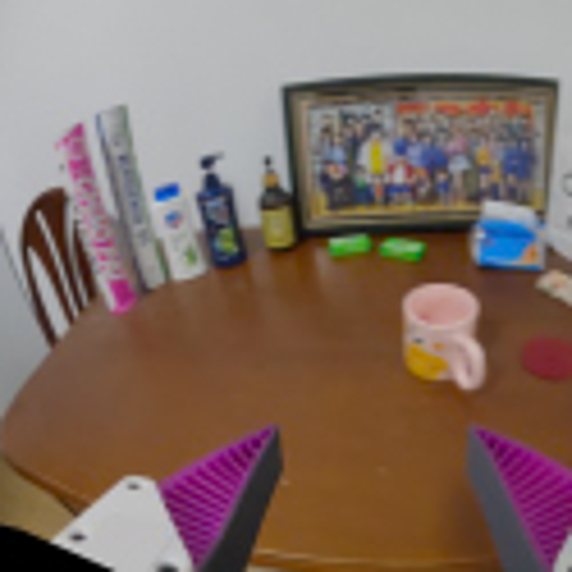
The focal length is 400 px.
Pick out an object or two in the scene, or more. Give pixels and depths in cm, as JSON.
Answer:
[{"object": "red coaster", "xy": [555, 359], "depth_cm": 46.4}, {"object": "wooden chair", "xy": [52, 253], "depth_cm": 113.8}, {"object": "round wooden table", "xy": [276, 391], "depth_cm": 54.6}, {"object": "pink mug", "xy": [441, 331], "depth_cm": 44.8}]

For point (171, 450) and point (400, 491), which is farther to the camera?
point (171, 450)

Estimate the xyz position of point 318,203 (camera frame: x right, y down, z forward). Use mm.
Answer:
(69, -188, 901)

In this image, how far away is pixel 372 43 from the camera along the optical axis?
752 mm

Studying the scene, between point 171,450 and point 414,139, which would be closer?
point 171,450

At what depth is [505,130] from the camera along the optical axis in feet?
2.384

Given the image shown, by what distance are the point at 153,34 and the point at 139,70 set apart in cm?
10.7

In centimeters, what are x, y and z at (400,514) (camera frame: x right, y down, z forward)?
(10.4, 23.5, 34.7)

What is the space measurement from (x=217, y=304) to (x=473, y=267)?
501mm

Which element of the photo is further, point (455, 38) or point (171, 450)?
point (455, 38)

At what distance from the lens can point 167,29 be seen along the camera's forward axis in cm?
84.7

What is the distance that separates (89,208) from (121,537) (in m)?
0.749

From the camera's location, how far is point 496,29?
0.652m

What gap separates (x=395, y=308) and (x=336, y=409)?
23.0cm

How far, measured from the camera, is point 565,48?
613 mm

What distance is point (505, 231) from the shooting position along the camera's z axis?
658 mm

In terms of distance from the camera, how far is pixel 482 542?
29.2 centimetres

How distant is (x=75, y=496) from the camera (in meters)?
0.437
